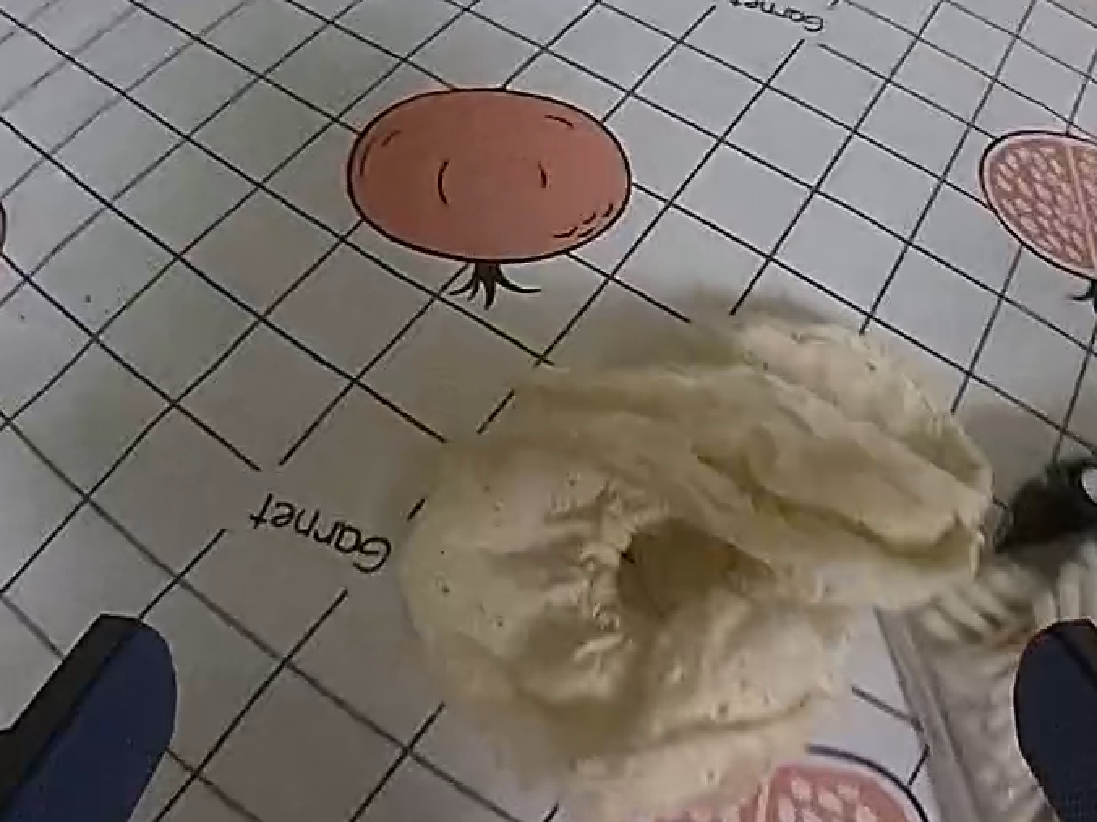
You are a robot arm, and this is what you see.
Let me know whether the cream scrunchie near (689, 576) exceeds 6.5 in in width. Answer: No.
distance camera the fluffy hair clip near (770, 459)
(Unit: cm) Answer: Maybe 17 cm.
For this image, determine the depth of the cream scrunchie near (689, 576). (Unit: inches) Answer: It's 7 in away.
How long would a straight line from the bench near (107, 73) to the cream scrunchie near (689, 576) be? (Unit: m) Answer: I'd say 0.22 m.
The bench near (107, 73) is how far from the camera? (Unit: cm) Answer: Its depth is about 26 cm.
